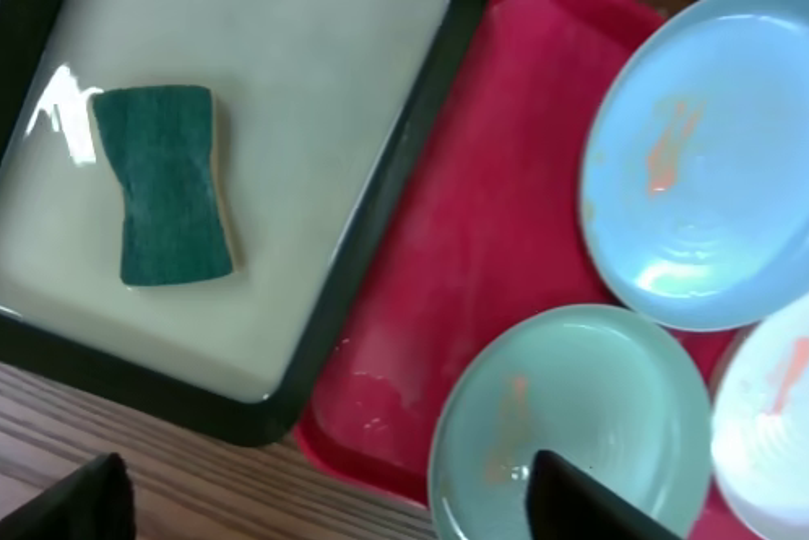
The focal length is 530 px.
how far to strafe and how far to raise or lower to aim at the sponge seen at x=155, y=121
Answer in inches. Getting the TCP in line with the sponge seen at x=155, y=121 takes 3.1 inches to the left and 1.5 inches up.
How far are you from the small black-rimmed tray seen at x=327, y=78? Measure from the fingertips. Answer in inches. Straight-line range from the fingertips to the small black-rimmed tray seen at x=327, y=78: 8.9 inches.
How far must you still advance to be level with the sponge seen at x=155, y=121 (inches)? The approach-axis offset between the TCP and the sponge seen at x=155, y=121 is 6.9 inches.
